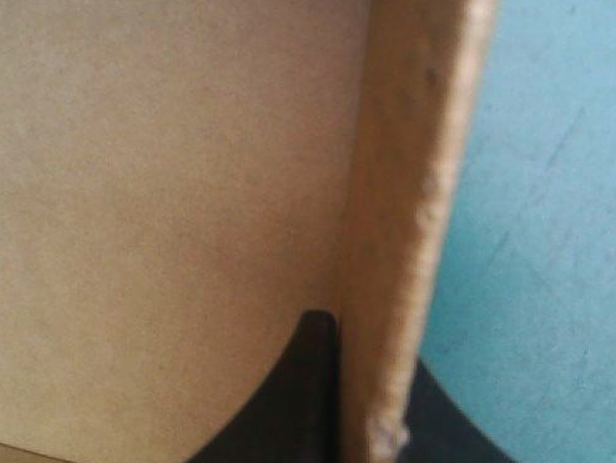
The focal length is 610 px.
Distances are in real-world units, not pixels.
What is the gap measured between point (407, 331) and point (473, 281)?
16.7 centimetres

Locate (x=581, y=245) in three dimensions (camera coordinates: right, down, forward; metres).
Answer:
(0.102, 0.005, 0.226)

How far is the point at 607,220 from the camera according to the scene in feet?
0.736

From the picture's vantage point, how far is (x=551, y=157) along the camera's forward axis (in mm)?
226

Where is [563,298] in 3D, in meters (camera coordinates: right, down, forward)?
(0.096, 0.025, 0.229)

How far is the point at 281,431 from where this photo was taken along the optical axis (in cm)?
8.0

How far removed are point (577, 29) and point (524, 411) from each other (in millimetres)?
144

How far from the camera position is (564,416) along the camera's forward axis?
0.232 meters

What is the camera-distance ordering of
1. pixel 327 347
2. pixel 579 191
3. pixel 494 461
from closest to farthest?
pixel 494 461, pixel 327 347, pixel 579 191

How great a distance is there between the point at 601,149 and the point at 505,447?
118 millimetres

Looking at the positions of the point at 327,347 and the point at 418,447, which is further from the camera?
the point at 327,347

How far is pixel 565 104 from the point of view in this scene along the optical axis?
0.735 feet

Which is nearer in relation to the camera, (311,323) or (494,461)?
(494,461)

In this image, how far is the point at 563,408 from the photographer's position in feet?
0.761

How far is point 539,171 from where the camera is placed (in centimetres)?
22.7

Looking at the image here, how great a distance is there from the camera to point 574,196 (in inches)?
8.89

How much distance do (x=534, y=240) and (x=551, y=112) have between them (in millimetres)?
48

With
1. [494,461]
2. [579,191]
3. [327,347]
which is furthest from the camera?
[579,191]

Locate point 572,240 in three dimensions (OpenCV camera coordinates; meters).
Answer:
(0.099, 0.003, 0.227)

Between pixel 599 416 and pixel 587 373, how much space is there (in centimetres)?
1.6

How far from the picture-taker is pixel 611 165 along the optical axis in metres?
0.223

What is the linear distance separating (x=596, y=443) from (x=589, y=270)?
0.065 m

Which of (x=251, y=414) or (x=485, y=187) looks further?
(x=485, y=187)
